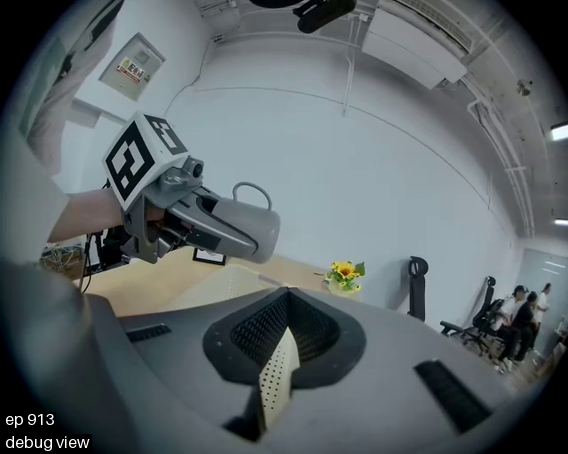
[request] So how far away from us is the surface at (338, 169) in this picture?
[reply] 93.9 centimetres.
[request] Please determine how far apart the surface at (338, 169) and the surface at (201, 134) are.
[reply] 129.3 centimetres.
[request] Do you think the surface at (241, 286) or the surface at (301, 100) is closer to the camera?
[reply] The surface at (241, 286).
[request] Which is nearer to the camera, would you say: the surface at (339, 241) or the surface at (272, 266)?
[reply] The surface at (272, 266).
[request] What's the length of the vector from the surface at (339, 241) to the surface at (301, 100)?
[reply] 124.8 centimetres.
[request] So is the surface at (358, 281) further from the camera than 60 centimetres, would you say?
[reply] Yes.
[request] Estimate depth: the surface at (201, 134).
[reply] 102.0 centimetres.
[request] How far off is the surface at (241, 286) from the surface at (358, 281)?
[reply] 100.6 centimetres.
